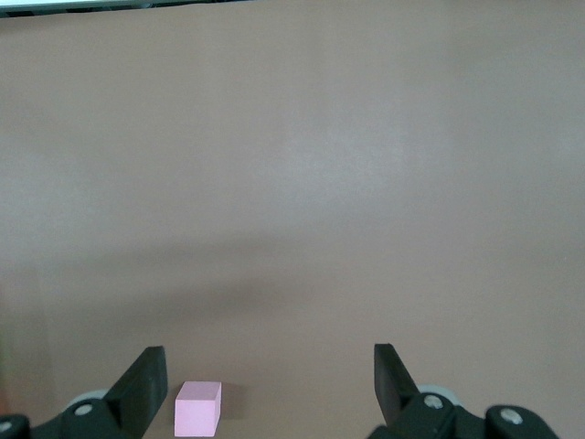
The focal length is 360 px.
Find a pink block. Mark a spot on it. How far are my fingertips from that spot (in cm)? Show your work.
Where the fingertips would meet: pixel (271, 349), depth ≈ 16.4 cm
Pink block: pixel (197, 402), depth ≈ 55.1 cm
Ahead = object depth - fingertip depth = 55.1 - 16.4 = 38.7 cm
Right of the fingertips ≈ -14.1 cm
Down from the fingertips ≈ 22.5 cm
Distance = √(ahead² + right² + down²) = √(38.7² + (-14.1)² + 22.5²) = 46.9 cm
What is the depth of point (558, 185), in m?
0.604
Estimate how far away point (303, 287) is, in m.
0.604
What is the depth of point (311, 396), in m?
0.615
